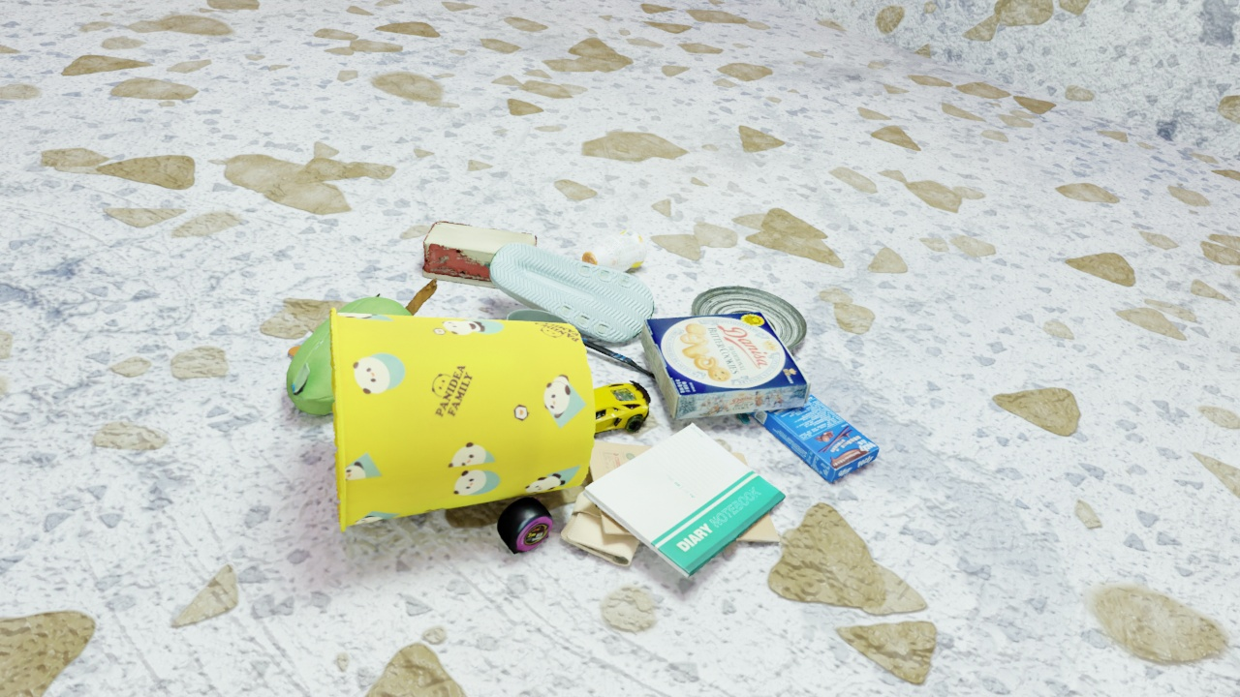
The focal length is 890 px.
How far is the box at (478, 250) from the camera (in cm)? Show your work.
Edge pixels: (430, 228), (536, 244)
Actual size ≈ 16.6 cm
Size in pixels = √((536 - 430)² + (244 - 228)²) = 107 px
Depth = focal length × actual size / size in pixels = 890 × 16.6 / 107 = 138.1 cm
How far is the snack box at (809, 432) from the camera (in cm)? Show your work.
Edge pixels: (758, 412), (836, 480)
Actual size ≈ 13.5 cm
Size in pixels = √((836 - 758)² + (480 - 412)²) = 103 px
Depth = focal length × actual size / size in pixels = 890 × 13.5 / 103 = 116.7 cm
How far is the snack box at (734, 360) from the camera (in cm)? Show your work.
Edge pixels: (651, 371), (793, 356)
Actual size ≈ 19.3 cm
Size in pixels = √((793 - 651)² + (371 - 356)²) = 143 px
Depth = focal length × actual size / size in pixels = 890 × 19.3 / 143 = 120.1 cm
